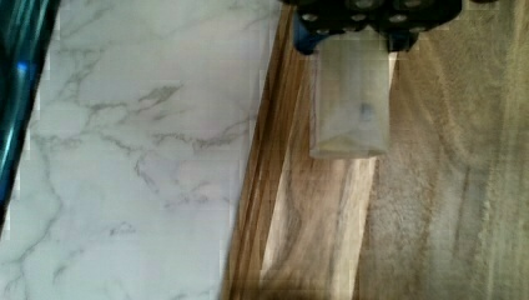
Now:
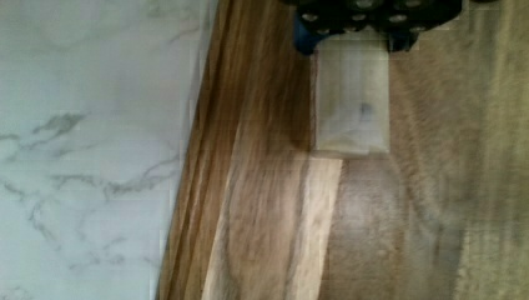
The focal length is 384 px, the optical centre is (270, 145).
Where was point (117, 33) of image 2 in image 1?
[203, 23]
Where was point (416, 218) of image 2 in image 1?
[447, 160]
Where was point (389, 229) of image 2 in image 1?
[424, 169]
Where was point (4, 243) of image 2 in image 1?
[115, 187]
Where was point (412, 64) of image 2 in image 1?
[441, 36]
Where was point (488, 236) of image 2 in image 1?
[509, 175]
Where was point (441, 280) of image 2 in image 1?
[469, 211]
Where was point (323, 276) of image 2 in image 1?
[369, 208]
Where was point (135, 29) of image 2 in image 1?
[216, 20]
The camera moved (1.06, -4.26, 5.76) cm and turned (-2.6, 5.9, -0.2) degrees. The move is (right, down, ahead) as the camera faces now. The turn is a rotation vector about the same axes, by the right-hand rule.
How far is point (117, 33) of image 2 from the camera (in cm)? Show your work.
In image 1: (203, 23)
Lens distortion: small
With the camera's turn undone = (203, 23) rotated by (2.6, -5.9, 0.2) degrees = (160, 0)
Shift in x = 160 - 117 = 43 px
Pixels from centre = 160 - 270 = -110 px
Depth = (focal length * move right - pixels from centre * move ahead) / shift = (384 * 1.06 - (-110) * 5.76) / 43 = (407.04 - (-633.6)) / 43 = 1040.64 / 43 = 24.2 cm
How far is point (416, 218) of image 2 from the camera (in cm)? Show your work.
In image 1: (447, 160)
Lens distortion: small
With the camera's turn undone = (447, 160) rotated by (2.6, -5.9, 0.2) degrees = (401, 143)
Shift in y = 143 - 218 = -75 px
Pixels from centre = 143 - 145 = -2 px
Depth = (focal length * move down - pixels from centre * move ahead) / shift = (384 * (-4.26) - (-2) * 5.76) / (-75) = (-1635.84 - (-11.52)) / (-75) = -1624.32 / (-75) = 21.7 cm
